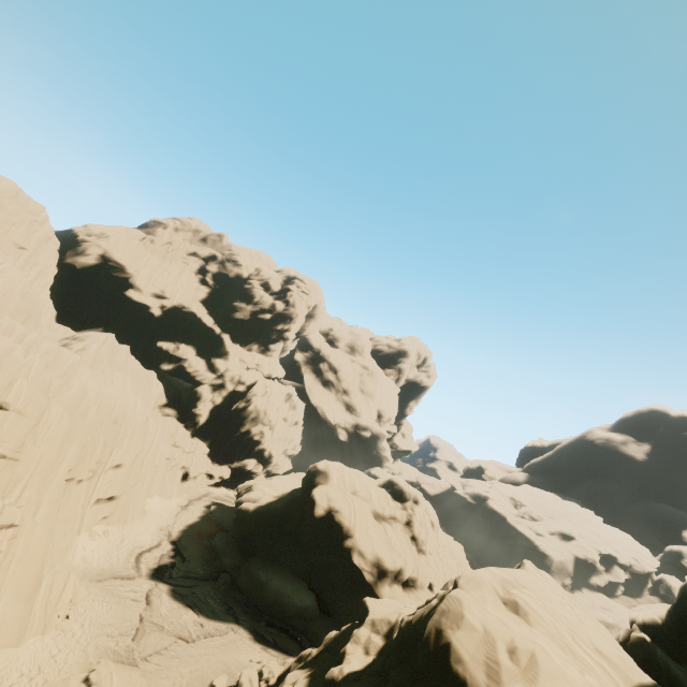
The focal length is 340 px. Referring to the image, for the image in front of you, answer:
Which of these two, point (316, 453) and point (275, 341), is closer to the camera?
point (275, 341)

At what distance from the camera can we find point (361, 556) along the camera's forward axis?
2609cm

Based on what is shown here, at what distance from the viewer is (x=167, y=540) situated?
103 ft

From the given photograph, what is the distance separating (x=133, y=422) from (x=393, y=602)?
26015mm

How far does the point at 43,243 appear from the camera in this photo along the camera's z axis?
42.3m

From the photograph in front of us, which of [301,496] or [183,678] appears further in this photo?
[301,496]

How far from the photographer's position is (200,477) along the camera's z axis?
46781 mm

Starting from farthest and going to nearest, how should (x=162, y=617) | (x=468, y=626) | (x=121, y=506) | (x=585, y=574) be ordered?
(x=585, y=574)
(x=121, y=506)
(x=162, y=617)
(x=468, y=626)

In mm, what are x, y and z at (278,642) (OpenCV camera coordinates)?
(-4369, 20112, 23109)

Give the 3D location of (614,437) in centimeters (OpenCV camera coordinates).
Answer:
(6243, 2164, 7912)

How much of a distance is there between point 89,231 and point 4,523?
47058mm

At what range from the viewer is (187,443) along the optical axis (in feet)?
147

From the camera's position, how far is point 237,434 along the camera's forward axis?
51188 mm

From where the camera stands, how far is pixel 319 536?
28.6m

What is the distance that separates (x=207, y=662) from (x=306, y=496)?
12.5 m

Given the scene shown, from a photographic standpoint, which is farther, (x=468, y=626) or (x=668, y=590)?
(x=668, y=590)

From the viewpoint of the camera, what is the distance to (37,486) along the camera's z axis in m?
20.8

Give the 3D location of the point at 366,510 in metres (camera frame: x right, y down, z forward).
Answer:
(1.97, 14.27, 29.36)

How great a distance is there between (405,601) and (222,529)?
21.9 metres

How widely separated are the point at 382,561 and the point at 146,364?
40.9 metres

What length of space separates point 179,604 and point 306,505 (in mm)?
11071

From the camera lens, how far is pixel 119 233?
54750 millimetres

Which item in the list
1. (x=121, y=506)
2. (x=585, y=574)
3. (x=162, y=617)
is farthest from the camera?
(x=585, y=574)
